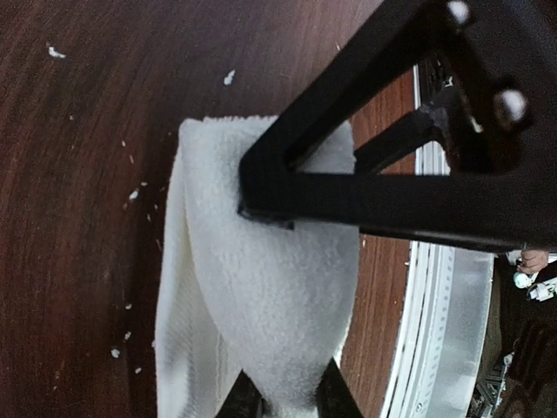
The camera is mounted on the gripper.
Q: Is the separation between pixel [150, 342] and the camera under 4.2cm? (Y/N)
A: N
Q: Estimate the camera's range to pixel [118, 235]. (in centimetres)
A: 8.0
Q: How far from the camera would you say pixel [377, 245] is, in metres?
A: 0.183
